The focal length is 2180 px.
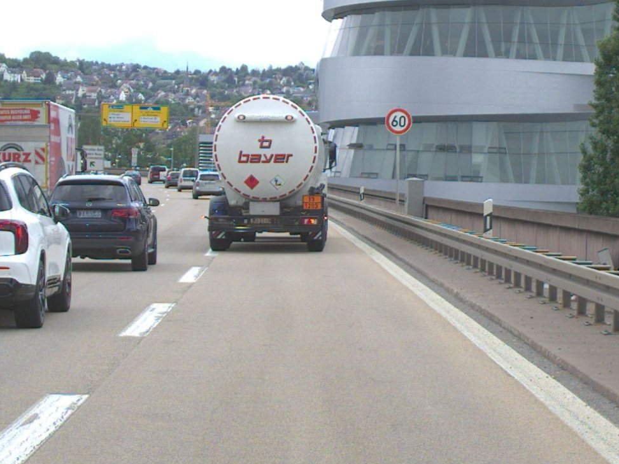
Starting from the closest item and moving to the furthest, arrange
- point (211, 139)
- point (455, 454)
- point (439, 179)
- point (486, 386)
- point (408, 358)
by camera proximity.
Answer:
1. point (455, 454)
2. point (486, 386)
3. point (408, 358)
4. point (211, 139)
5. point (439, 179)

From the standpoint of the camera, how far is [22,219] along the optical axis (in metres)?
20.8

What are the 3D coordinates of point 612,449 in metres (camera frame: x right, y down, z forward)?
(1.76, 1.26, 12.70)

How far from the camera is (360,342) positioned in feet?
68.5

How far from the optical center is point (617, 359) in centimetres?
1848

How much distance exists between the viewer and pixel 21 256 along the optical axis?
67.8 feet

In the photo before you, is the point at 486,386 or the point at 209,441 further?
the point at 486,386

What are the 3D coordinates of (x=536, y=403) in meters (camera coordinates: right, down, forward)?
(1.60, 1.20, 15.37)

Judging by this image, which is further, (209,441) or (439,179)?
(439,179)

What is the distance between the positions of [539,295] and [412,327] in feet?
18.2

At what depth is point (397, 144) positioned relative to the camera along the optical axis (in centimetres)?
6088

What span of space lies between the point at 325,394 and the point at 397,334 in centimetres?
662

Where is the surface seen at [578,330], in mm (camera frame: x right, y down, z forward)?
(2712, 984, 22014)

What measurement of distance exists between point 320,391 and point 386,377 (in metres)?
1.30

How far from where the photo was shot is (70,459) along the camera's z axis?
12.0 m

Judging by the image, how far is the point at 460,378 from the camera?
17315mm

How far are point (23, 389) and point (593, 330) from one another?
789cm

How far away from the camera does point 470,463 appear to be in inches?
473

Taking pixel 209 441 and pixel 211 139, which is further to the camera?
pixel 211 139

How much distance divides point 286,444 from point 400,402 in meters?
2.59

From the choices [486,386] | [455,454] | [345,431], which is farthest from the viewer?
[486,386]

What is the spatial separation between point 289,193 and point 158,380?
1161 inches

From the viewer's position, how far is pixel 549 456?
12359 millimetres
